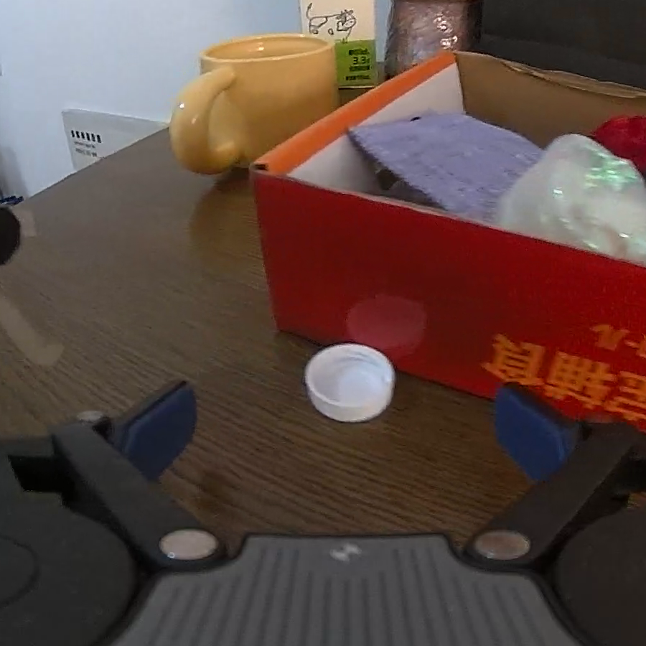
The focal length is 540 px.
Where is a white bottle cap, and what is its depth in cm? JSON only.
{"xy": [349, 382], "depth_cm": 18.2}
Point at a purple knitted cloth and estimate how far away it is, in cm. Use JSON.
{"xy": [446, 165], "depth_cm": 22.0}
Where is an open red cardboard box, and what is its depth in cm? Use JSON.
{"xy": [596, 319], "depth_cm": 14.2}
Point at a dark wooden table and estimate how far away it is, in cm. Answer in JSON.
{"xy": [72, 319], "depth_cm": 22.6}
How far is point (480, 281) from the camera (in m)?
0.15
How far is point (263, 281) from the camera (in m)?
0.25
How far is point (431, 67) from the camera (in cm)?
30.8
